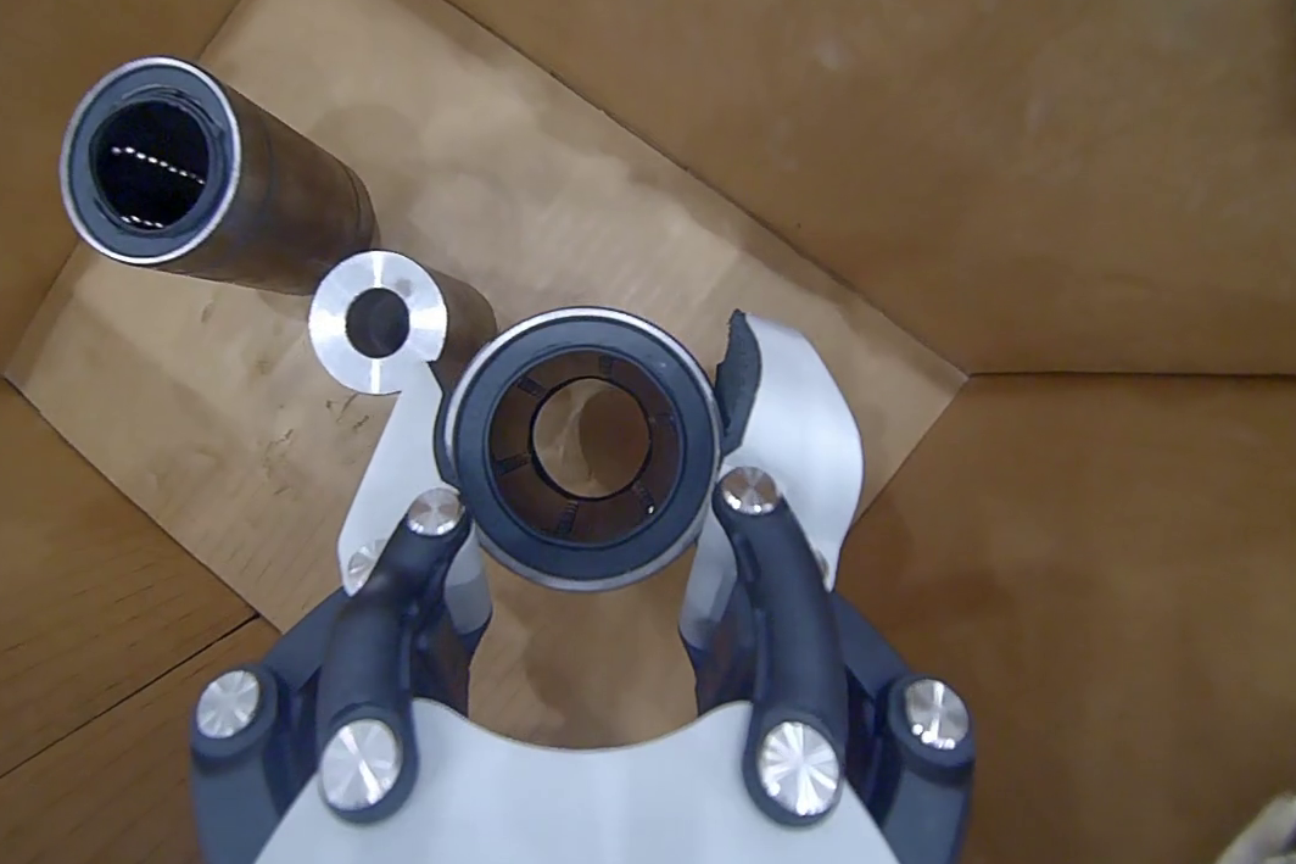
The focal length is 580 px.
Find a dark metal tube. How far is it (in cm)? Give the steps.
Pixel: (179, 176)
Edge pixels: (162, 270), (267, 113)
Span in pixels = sqrt((267 - 162)^2 + (270 - 113)^2) = 189 px
True span ≈ 4.7 cm
Depth = focal length * true span / span in pixels = 580 * 4.7 / 189 = 14.4 cm
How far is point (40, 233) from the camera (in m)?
0.195
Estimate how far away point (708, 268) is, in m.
0.190
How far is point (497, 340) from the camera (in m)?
0.105
